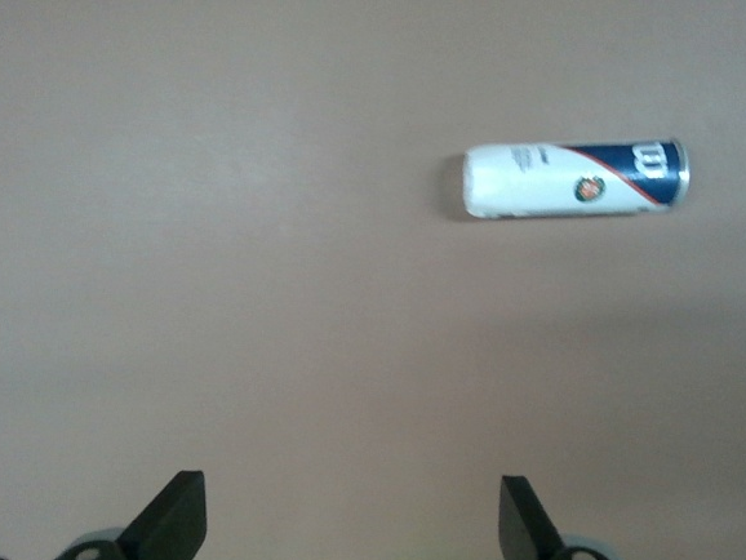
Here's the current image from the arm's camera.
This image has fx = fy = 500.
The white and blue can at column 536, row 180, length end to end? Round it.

22 centimetres

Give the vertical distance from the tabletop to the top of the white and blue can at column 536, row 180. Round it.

7 centimetres

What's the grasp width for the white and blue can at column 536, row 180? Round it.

7 centimetres

